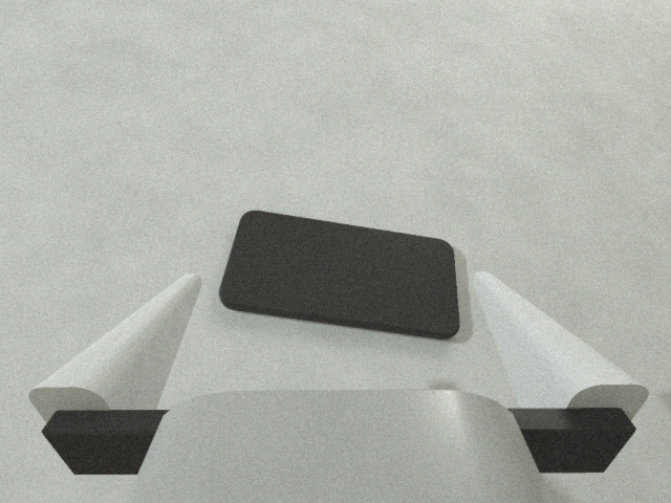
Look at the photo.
Can you tell me which is farther away, the phone seen at <342, 276> or pixel <72, 100>? Tell me briefly. Answer: Pixel <72, 100>, I'd say.
Is distance camera to pixel <202, 153> smaller than 10 cm? True or false? Answer: False.
In this photo, does pixel <66, 283> lie less than 10 cm from the point the shot was taken from? True or false? Answer: False.
please estimate depth for pixel <272, 221>
Tell me briefly. Answer: Roughly 24.9 cm.
